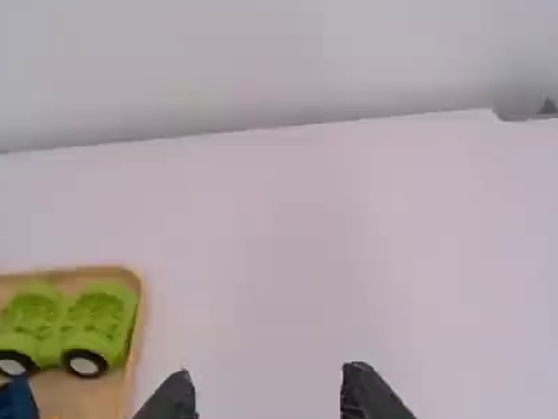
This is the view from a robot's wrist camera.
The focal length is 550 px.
> If fog creeps into the image from the bottom edge, which of the green wheeled block seen at (66, 331) or the dark blue block seen at (4, 411) is swallowed first?
the dark blue block
> After mirroring the image top-to-bottom, which would appear higher, the dark blue block seen at (4, 411) or the green wheeled block seen at (66, 331)?
the dark blue block
